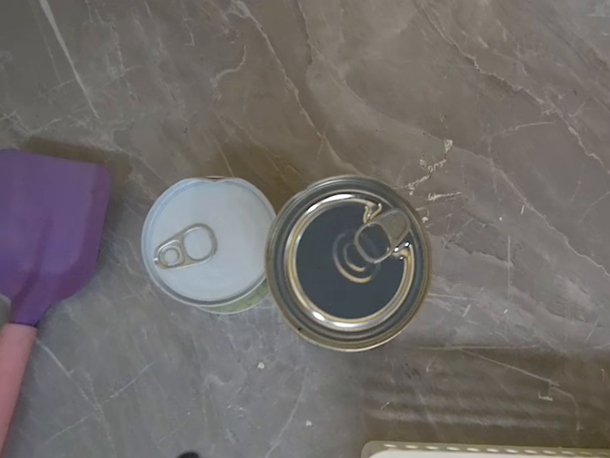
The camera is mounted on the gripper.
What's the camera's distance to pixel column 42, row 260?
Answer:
33.4 cm
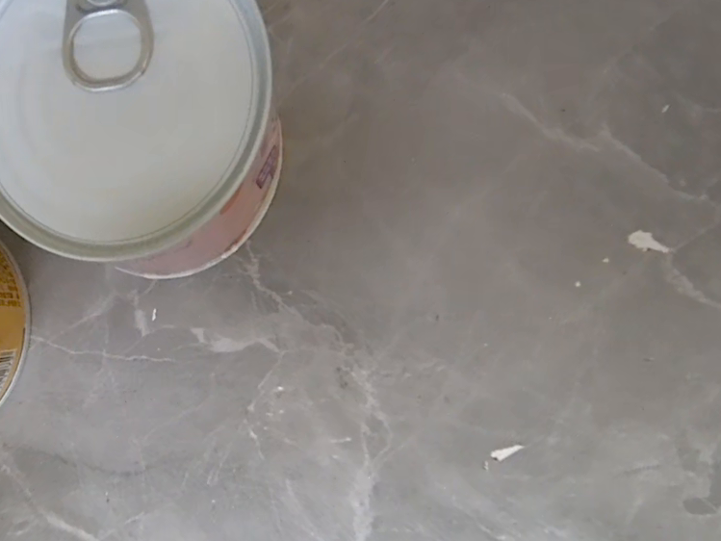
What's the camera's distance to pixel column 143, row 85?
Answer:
14.5 cm
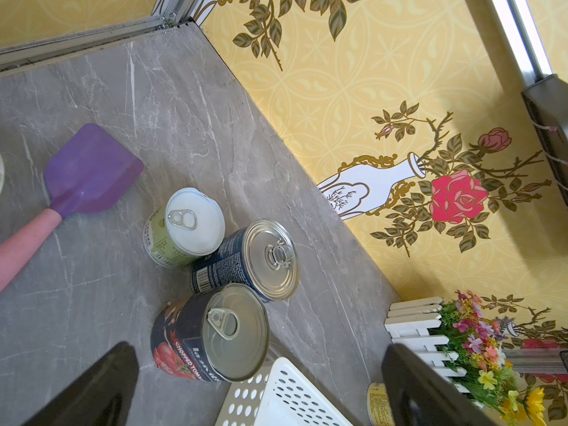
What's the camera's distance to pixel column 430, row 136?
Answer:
55.2 cm
